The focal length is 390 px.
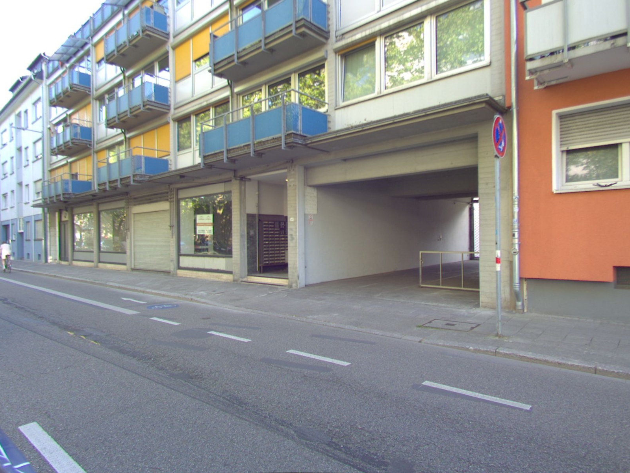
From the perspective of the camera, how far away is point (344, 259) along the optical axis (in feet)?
41.8

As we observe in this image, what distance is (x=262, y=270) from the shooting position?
523 inches

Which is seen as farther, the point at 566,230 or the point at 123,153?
the point at 123,153

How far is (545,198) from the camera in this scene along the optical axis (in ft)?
22.5

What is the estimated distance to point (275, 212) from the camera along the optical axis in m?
14.1

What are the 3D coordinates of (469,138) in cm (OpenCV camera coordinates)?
(329, -203, 847)

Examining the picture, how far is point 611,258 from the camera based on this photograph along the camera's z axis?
6293 mm

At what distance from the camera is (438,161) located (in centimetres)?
883

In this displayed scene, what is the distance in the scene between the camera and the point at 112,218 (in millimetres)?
21015

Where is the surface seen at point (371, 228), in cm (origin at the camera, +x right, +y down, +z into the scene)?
(198, -30, 1399)

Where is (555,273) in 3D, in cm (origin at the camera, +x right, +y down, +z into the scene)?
(404, 60, 676)

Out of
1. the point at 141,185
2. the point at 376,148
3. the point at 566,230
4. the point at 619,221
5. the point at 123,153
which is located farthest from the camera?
the point at 123,153

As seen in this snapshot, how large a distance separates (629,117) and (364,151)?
485 cm

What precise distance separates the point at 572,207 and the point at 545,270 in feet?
3.60

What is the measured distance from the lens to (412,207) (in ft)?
53.6

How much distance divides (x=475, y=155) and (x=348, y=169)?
3.26m

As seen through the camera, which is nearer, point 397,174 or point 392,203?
point 397,174

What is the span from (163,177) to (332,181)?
21.8ft

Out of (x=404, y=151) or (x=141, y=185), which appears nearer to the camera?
(x=404, y=151)

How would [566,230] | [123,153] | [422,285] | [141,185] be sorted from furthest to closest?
[123,153] → [141,185] → [422,285] → [566,230]

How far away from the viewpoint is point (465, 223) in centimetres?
2091

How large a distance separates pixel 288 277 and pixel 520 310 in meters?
6.74

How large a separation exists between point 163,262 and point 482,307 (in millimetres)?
12579
